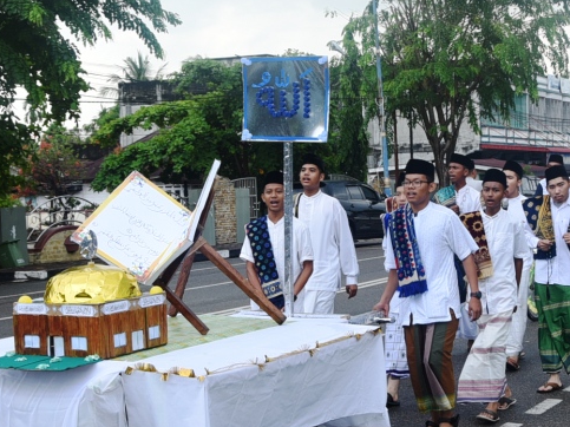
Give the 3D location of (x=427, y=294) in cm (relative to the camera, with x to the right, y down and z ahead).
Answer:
(87, 49, 660)

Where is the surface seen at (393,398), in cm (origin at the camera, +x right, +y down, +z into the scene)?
(78, 132, 771)

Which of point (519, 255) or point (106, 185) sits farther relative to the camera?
point (106, 185)

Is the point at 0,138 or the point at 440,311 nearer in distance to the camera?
the point at 440,311

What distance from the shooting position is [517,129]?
52.2 meters

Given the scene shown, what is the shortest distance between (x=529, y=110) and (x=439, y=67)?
27.6 meters

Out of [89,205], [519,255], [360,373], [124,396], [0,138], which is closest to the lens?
[124,396]

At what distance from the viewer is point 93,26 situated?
719 inches

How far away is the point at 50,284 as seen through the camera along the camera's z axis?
16.7 feet

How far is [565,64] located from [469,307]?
86.6 feet

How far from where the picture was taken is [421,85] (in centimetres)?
3261

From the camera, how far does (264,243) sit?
7543 millimetres

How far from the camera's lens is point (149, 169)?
1333 inches

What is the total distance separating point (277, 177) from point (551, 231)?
7.25 ft

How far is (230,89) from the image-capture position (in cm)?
3439

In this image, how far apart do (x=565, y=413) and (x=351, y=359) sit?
235 centimetres

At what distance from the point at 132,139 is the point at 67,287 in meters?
40.1

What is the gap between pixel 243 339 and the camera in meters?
5.53

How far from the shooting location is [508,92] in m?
31.6

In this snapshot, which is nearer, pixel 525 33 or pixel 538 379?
pixel 538 379

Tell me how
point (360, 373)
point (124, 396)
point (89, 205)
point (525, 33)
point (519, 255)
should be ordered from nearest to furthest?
point (124, 396), point (360, 373), point (519, 255), point (89, 205), point (525, 33)

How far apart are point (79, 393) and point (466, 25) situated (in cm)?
2880

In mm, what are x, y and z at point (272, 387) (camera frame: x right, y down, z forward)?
(-59, 810, 5065)
